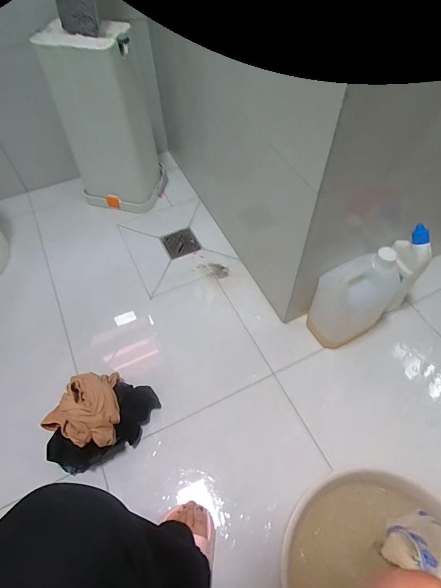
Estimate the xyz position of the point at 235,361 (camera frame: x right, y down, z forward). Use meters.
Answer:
(0.034, 0.157, 0.810)

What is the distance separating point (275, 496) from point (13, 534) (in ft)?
1.661

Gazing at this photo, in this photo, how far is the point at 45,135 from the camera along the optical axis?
1198mm

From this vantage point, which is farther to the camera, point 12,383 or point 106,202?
point 106,202

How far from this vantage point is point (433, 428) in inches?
28.00

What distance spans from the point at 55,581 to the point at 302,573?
40.9 centimetres

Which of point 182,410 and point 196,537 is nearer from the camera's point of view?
point 196,537

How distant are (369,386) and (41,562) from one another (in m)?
0.677

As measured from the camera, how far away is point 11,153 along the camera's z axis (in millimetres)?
1073

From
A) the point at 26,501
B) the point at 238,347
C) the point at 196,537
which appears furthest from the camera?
the point at 238,347

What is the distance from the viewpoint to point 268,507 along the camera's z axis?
64.7 centimetres

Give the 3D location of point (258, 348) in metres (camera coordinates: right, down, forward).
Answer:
(0.090, 0.130, 0.824)

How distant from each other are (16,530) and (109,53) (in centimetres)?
86.4

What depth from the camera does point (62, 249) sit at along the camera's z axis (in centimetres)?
101.9

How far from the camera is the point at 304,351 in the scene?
810 millimetres

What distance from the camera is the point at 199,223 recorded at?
106.1cm

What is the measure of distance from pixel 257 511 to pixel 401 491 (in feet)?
0.831

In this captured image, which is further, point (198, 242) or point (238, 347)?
point (198, 242)

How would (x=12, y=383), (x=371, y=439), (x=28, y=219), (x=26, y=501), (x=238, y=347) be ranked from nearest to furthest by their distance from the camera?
1. (x=26, y=501)
2. (x=371, y=439)
3. (x=238, y=347)
4. (x=12, y=383)
5. (x=28, y=219)

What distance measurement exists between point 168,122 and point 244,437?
38.69 inches

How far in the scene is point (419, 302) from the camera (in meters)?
0.865

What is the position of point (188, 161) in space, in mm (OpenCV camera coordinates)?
(-108, -441, 1158)

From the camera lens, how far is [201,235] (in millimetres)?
1033
